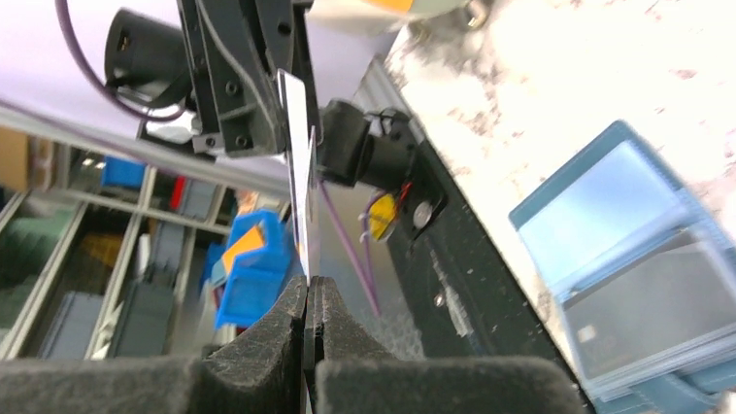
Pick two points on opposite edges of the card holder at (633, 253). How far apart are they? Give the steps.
Real size ≈ 16.3 cm
Edge pixels: (585, 147), (701, 411)
Apparent size = √((701 − 585)² + (411 − 147)²) = 288 px
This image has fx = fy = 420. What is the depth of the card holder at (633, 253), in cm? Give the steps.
Distance from the camera = focal length × real size / apparent size = 420 × 16.3 / 288 = 23.8 cm
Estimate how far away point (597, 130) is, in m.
0.297
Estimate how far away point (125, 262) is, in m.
2.285
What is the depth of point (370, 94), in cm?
70.8
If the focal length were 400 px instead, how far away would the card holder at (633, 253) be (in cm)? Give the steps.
Distance from the camera = focal length × real size / apparent size = 400 × 16.3 / 288 = 22.6 cm
